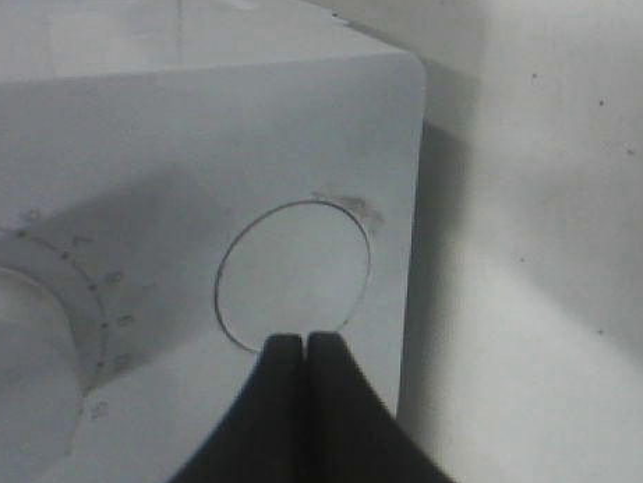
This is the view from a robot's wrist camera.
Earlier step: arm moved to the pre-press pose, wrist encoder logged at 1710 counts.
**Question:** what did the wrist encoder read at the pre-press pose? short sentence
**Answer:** The wrist encoder read 1710 counts.

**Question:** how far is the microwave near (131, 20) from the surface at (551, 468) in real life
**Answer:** The distance is about 5.3 inches.

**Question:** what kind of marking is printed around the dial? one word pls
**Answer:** Numbers

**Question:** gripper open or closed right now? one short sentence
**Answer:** The gripper is closed.

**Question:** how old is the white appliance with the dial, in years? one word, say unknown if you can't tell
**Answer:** Unknown

